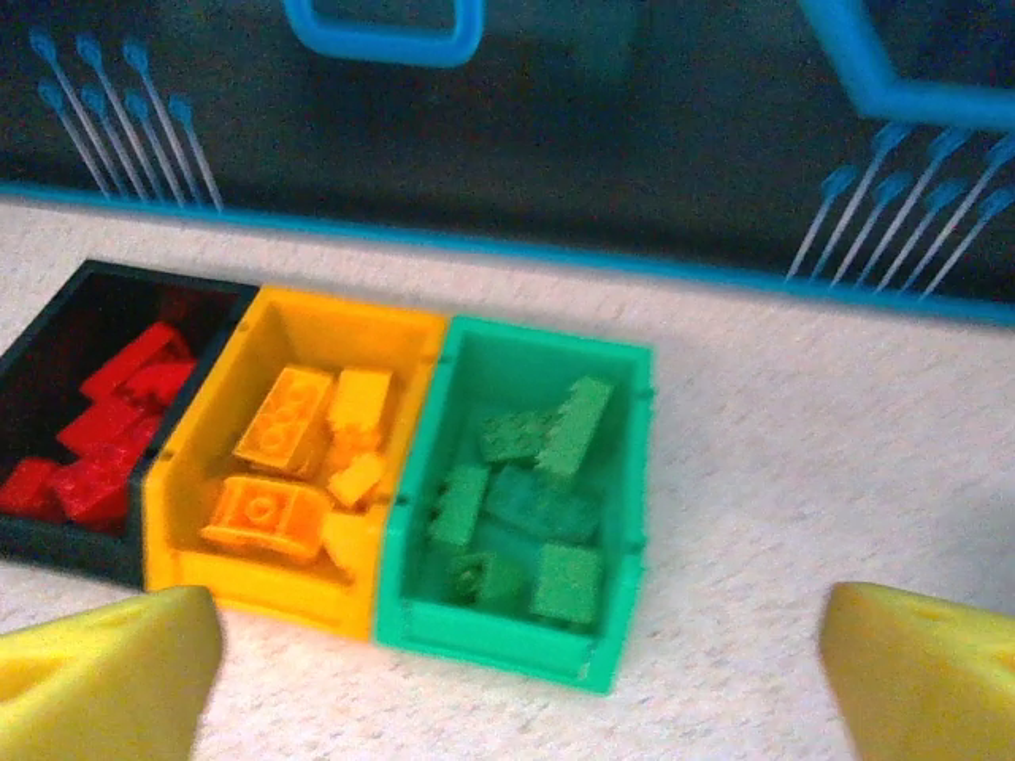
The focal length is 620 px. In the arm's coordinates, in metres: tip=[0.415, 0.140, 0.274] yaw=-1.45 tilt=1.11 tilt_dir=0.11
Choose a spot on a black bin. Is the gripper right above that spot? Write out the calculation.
Black bin: pixel (64, 547)
Where the gripper would land: below the picture
Gap right in the picture ~ -0.234 m
Gap up in the picture ~ 0.099 m
Picture right, in the arm's axes = (cos(yaw), sin(yaw)) = (cos(-1.45), sin(-1.45)) = (0.121, -0.993)
Picture up, in the arm's axes = (-sin(yaw), cos(yaw)) = (0.993, 0.121)
Move = gap right * picture right + gap up * picture up = -0.234 * (0.121, -0.993) + 0.099 * (0.993, 0.121) = (0.070, 0.244) m
Target = tip + move = (0.415, 0.140) + (0.070, 0.244) = (0.485, 0.384) m
Distance to move = sqrt(0.070**2 + 0.244**2) = 0.254 m
Lined up (within 0.02 m)? 0.254 >= 0.02, so no
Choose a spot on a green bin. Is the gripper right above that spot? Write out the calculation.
Green bin: pixel (508, 639)
Where the gripper would land: below the picture
Gap right in the picture ~ 0.001 m
Gap up in the picture ~ 0.055 m
Picture right, in the arm's axes = (cos(yaw), sin(yaw)) = (cos(-1.45), sin(-1.45)) = (0.121, -0.993)
Picture up, in the arm's axes = (-sin(yaw), cos(yaw)) = (0.993, 0.121)
Move = gap right * picture right + gap up * picture up = 0.001 * (0.121, -0.993) + 0.055 * (0.993, 0.121) = (0.055, 0.006) m
Target = tip + move = (0.415, 0.140) + (0.055, 0.006) = (0.470, 0.146) m
Distance to move = sqrt(0.055**2 + 0.006**2) = 0.055 m
Lined up (within 0.02 m)? 0.055 >= 0.02, so no
